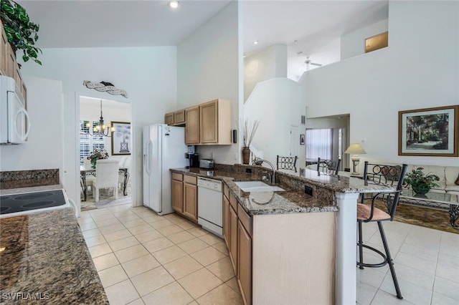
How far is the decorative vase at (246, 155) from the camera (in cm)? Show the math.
Edges: (246, 146), (245, 164)
Physical size ≈ 30.2 cm
Apparent size = √((246 - 245)² + (164 - 146)²) = 18 px
Focal length ≈ 200 px
Depth = focal length × physical size / apparent size = 200 × 30.2 / 18 = 335.6 cm
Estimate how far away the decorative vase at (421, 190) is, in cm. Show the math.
Edges: (411, 185), (431, 188)
Physical size ≈ 34.9 cm
Apparent size = √((431 - 411)² + (188 - 185)²) = 20 px
Depth = focal length × physical size / apparent size = 200 × 34.9 / 20 = 349.0 cm
